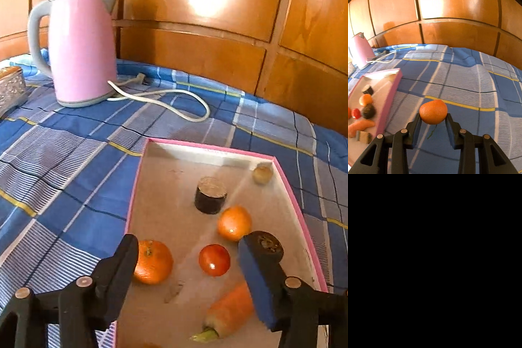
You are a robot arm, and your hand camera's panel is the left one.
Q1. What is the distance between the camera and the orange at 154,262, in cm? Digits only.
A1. 16.0

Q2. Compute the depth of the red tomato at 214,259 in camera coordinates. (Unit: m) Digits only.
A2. 0.182

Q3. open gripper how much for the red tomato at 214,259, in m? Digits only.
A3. 0.029

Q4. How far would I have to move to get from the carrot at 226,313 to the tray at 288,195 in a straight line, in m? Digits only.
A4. 0.166

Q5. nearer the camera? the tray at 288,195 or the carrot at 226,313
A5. carrot

